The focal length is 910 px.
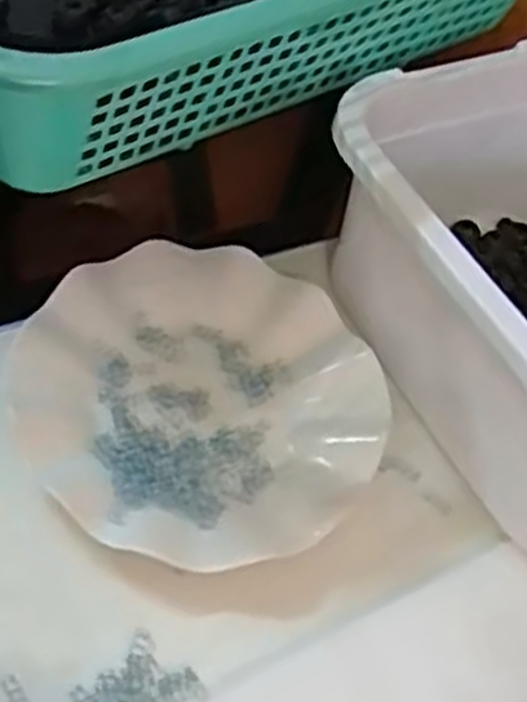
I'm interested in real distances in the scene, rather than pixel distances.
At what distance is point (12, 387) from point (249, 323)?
0.446ft

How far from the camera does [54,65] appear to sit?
31.0 cm

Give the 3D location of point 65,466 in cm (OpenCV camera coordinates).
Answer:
(-9.5, 5.5, 42.5)

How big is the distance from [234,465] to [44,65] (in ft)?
0.727

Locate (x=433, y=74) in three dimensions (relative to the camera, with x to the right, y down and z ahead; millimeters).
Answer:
(88, -146, 487)

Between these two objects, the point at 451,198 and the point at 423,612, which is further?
the point at 451,198

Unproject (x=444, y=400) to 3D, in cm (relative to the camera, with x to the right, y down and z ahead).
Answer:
(9.2, 2.5, 48.5)

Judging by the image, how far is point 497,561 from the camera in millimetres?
452

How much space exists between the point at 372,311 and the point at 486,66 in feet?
0.470

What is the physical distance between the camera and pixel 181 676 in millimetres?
394

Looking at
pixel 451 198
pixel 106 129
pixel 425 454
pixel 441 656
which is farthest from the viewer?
pixel 451 198

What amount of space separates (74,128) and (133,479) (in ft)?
0.552

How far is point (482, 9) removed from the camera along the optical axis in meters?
0.497

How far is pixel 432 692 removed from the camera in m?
0.406

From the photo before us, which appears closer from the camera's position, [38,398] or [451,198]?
[38,398]

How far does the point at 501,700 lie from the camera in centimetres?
40.8

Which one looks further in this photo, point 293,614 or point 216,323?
point 216,323

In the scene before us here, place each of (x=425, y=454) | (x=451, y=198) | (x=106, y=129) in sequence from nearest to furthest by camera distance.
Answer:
1. (x=106, y=129)
2. (x=425, y=454)
3. (x=451, y=198)

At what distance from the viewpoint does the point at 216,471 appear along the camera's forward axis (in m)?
0.448

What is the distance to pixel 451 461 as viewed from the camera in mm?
485

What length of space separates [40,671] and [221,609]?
0.280 feet

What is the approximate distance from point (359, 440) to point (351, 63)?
0.190 metres

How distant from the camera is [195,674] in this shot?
0.396 m
